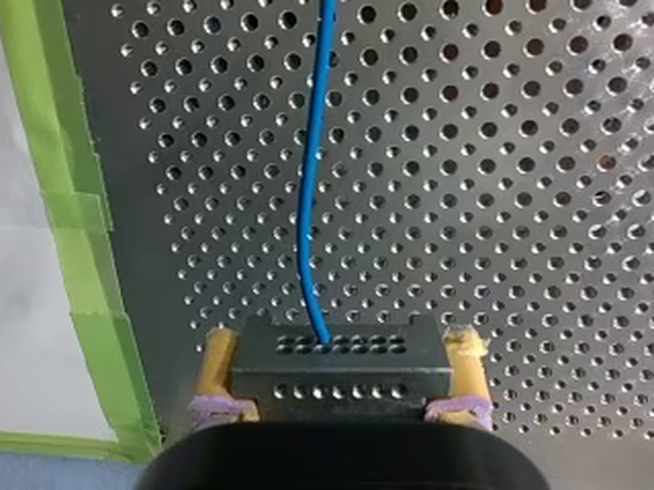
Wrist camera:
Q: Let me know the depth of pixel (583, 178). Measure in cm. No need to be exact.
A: 33 cm.
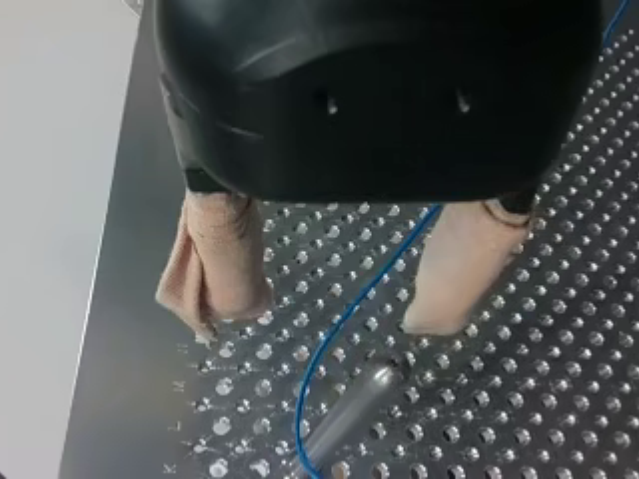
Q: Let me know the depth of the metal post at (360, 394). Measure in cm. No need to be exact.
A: 17 cm.
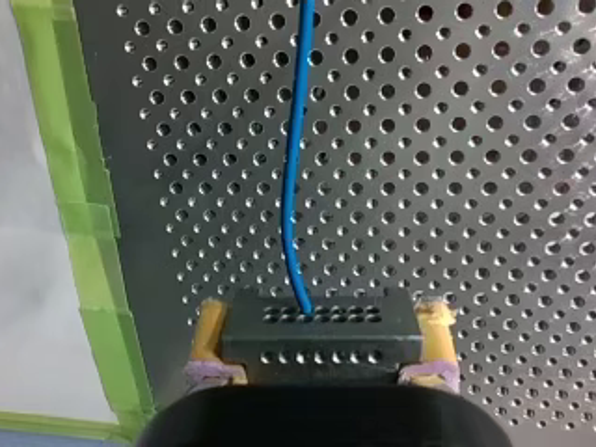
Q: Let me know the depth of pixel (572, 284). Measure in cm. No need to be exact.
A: 35 cm.
